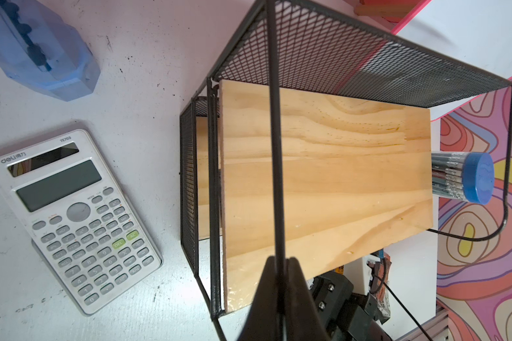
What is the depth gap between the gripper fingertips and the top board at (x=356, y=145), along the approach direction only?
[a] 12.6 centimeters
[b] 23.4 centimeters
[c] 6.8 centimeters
a

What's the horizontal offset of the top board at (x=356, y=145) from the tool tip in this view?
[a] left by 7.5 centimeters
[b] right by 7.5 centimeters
b

